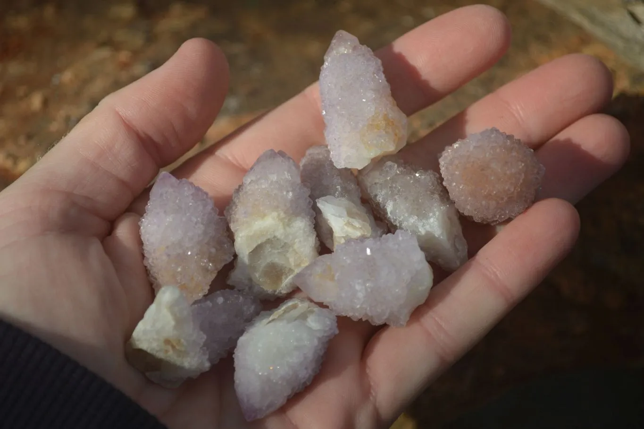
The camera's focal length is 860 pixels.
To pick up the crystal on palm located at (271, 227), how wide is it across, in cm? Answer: Maybe 2 centimetres.
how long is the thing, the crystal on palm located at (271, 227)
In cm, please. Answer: Approximately 3 centimetres.
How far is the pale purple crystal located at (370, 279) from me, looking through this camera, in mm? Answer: Depth: 187 millimetres.
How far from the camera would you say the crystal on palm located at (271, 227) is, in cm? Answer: Approximately 20 centimetres.
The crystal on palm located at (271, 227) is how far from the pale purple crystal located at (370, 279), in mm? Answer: approx 27 millimetres
